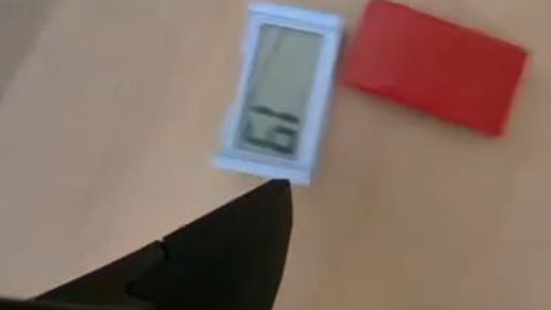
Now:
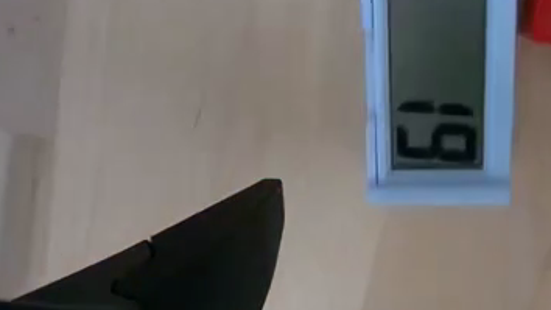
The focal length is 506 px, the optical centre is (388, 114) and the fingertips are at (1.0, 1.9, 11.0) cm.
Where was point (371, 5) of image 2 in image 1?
[248, 39]
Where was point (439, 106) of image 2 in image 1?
[277, 112]
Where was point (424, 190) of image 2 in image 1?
[254, 164]
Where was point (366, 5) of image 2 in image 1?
[245, 39]
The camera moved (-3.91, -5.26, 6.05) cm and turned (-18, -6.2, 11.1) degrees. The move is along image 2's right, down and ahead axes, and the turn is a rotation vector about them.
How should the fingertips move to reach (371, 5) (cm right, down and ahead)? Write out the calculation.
Match in image 1: (248, 39)
Lens distortion: small
With the camera's turn undone = (248, 39) rotated by (18, 6.2, -11.1) degrees = (267, -106)
Disparity in y = -106 - 5 = -111 px
Pixels from centre = -106 - 114 = -220 px
Depth = (focal length × move down - pixels from centre × move ahead) / disparity = (506 × (-5.26) - (-220) × 6.05) / (-111) = (-2661.56 - (-1331)) / (-111) = -1330.56 / (-111) = 12.0 cm
Right of the camera = (x - centre x) × depth / focal length = (371 - 388) × 12.0 / 506 = -0.4 cm
Down from the camera = (y - centre y) × depth / focal length = (5 - 114) × 12.0 / 506 = -2.6 cm
Offset = (right, down, depth) - fingertips = (-0.4, -2.6, 12.0) - (1.0, 1.9, 11.0) = (-1.4, -4.5, 1.0) cm
If I closed now, would that point be between the fingertips? no
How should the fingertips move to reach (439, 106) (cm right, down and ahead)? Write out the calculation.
Match in image 1: (277, 112)
Lens distortion: small
With the camera's turn undone = (277, 112) rotated by (18, 6.2, -11.1) degrees = (316, -33)
Disparity in y = -33 - 106 = -139 px
Pixels from centre = -33 - 114 = -147 px
Depth = (focal length × move down - pixels from centre × move ahead) / disparity = (506 × (-5.26) - (-147) × 6.05) / (-139) = (-2661.56 - (-889.35)) / (-139) = -1772.21 / (-139) = 12.7 cm
Right of the camera = (x - centre x) × depth / focal length = (439 - 388) × 12.7 / 506 = 1.3 cm
Down from the camera = (y - centre y) × depth / focal length = (106 - 114) × 12.7 / 506 = -0.2 cm
Offset = (right, down, depth) - fingertips = (1.3, -0.2, 12.7) - (1.0, 1.9, 11.0) = (0.3, -2.1, 1.7) cm
If I closed now, would that point be between the fingertips? no
